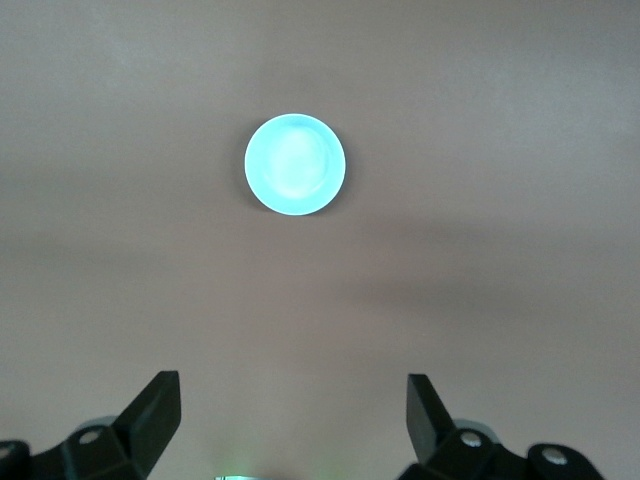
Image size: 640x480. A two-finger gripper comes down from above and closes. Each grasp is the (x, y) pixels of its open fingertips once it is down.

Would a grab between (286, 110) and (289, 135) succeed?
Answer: Yes

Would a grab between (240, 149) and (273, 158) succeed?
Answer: Yes

